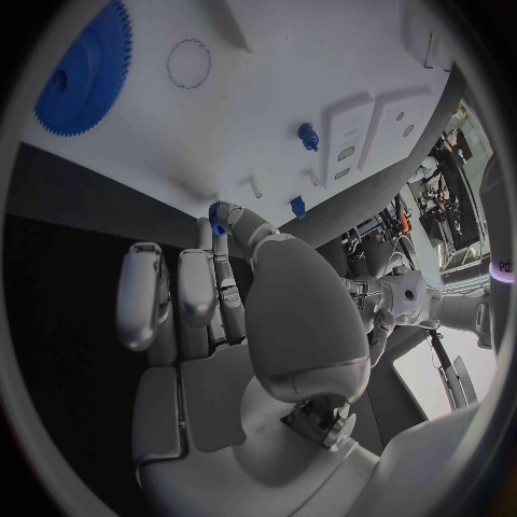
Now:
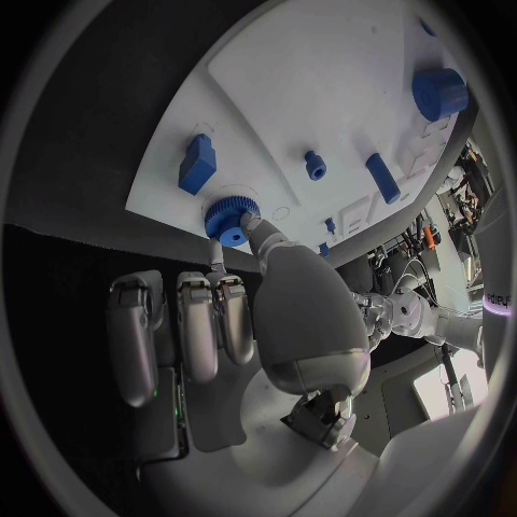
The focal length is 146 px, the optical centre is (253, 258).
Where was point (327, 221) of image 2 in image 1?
[303, 127]
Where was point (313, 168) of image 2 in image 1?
moved
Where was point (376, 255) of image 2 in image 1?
[349, 241]
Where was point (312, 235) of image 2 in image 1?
[277, 165]
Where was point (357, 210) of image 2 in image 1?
[352, 115]
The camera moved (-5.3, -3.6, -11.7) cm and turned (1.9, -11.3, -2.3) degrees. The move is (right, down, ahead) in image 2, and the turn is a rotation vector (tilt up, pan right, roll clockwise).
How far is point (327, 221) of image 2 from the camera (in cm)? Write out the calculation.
Same point in image 1: (303, 127)
Lens distortion: too large to triangulate
Depth by eye ≈ 20.8 cm
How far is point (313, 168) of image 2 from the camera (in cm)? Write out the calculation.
Same point in image 1: it moved, so can't triangulate
Depth by eye ≈ 8.2 cm
